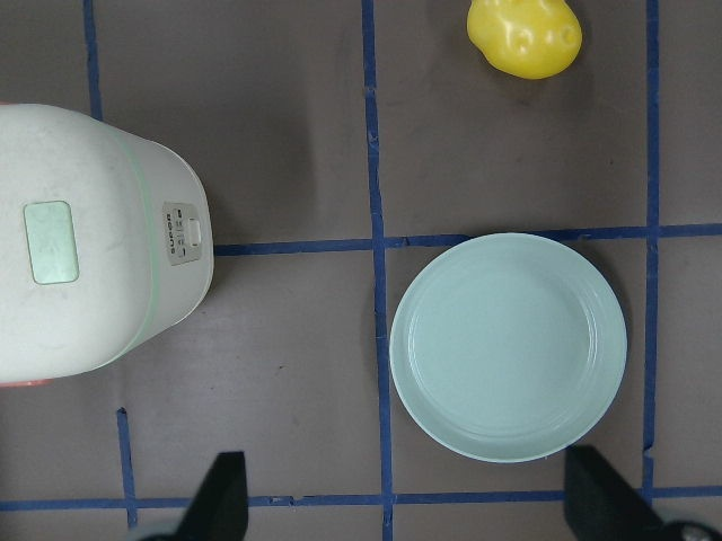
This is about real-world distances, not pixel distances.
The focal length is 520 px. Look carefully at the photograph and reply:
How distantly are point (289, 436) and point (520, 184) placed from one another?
12.38 inches

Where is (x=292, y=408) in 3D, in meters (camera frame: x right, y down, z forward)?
(-0.070, 0.133, 0.489)

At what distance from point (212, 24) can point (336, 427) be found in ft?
1.247

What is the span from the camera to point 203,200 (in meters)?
0.436

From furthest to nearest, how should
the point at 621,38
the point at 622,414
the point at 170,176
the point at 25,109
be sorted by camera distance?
1. the point at 622,414
2. the point at 621,38
3. the point at 170,176
4. the point at 25,109

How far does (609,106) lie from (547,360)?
0.747ft

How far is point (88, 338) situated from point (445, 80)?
34.0 cm

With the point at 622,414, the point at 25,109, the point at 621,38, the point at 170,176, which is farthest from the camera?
the point at 622,414

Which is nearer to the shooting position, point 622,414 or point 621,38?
point 621,38

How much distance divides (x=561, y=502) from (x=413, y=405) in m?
0.172

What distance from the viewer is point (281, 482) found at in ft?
1.631

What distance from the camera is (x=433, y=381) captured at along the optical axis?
1.549 feet

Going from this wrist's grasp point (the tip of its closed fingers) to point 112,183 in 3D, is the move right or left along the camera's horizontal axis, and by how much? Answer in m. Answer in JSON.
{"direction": "left", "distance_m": 0.156}

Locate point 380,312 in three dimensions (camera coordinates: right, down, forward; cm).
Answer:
(1.2, 4.2, 47.6)

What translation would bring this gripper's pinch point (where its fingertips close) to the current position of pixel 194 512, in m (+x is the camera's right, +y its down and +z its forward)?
(-0.049, -0.006, -0.045)

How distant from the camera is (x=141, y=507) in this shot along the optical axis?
1.659ft

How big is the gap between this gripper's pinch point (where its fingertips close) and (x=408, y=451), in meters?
0.349

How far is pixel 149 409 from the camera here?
19.46 inches

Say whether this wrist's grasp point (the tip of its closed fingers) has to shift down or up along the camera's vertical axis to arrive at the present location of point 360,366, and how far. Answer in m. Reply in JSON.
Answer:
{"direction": "down", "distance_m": 0.033}

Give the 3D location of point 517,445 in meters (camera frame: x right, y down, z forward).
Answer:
(0.135, 0.162, 0.471)

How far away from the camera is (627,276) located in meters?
0.463

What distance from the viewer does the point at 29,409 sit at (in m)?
0.499

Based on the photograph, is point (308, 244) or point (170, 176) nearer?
point (170, 176)

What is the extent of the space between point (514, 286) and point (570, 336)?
0.067 meters

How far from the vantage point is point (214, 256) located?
1.563 feet

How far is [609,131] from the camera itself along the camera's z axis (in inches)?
17.70

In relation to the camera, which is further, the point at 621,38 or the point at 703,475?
the point at 703,475
